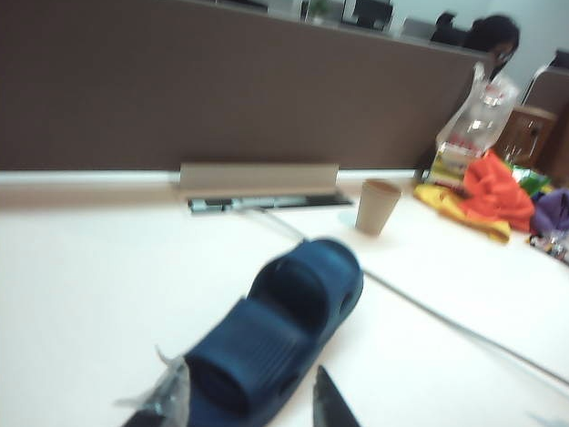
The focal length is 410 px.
sensor-to-surface at x=195, y=87 distance: 75.0 cm
the surface at x=529, y=105 camera distance: 119.4 cm
distance from camera to the surface at x=549, y=255: 89.7 cm
the surface at x=495, y=136 distance to camera: 104.4 cm
camera-nearest of the surface at x=473, y=330 and the surface at x=417, y=131: the surface at x=473, y=330
depth at the surface at x=456, y=91: 102.1 cm
